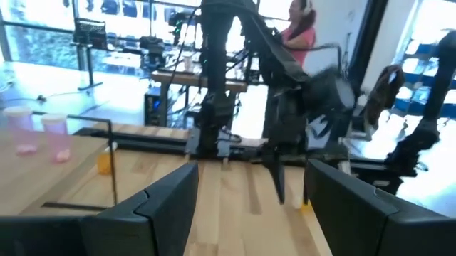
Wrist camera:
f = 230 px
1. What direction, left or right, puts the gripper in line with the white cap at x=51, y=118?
Left.
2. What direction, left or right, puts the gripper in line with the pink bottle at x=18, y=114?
Left.
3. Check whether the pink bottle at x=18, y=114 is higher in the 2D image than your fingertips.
Yes.
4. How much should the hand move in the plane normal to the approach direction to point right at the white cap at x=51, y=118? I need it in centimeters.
Left by 22.6 centimeters and down by 2.5 centimeters.
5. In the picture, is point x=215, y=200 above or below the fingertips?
Below.
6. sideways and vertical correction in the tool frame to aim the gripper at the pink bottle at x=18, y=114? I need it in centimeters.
Left by 27.2 centimeters and down by 2.2 centimeters.
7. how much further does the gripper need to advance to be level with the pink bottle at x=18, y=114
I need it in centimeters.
17.4 centimeters.
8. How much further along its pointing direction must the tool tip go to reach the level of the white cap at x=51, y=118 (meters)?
0.166 meters.
